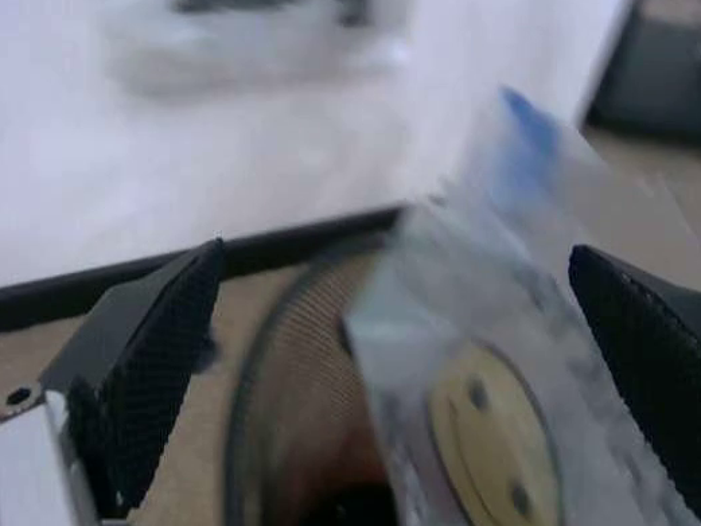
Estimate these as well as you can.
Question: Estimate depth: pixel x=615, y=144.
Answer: I'd say 90.8 cm.

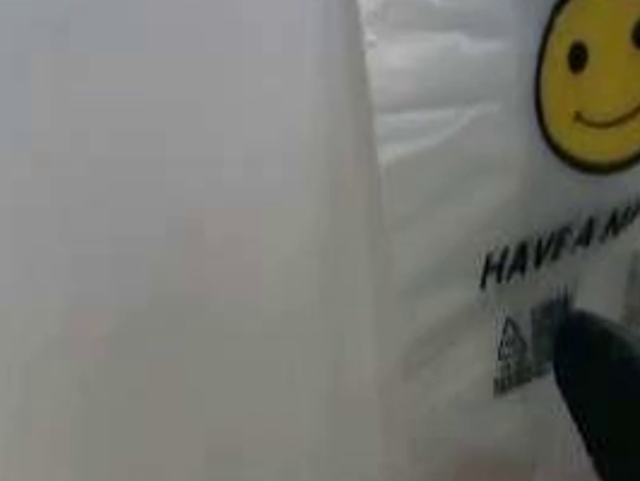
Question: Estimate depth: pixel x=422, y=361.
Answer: I'd say 47.7 cm.

